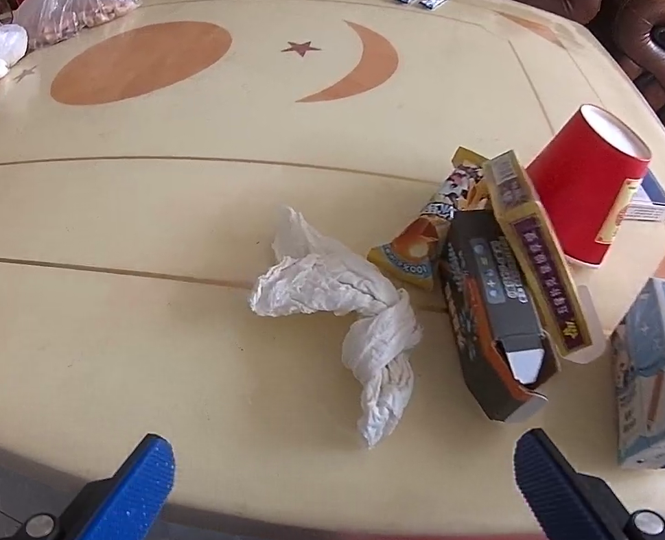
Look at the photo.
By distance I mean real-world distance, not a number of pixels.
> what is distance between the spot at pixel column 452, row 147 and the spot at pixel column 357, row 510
26.0 centimetres
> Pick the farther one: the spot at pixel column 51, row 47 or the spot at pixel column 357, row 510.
the spot at pixel column 51, row 47
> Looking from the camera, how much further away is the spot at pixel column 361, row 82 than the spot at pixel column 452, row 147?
4.6 centimetres
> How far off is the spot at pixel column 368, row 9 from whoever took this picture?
47.5 centimetres
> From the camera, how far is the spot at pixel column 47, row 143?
30.0 centimetres
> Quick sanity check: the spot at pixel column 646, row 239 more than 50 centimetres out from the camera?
no
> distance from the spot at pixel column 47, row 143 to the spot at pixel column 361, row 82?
28.5 centimetres
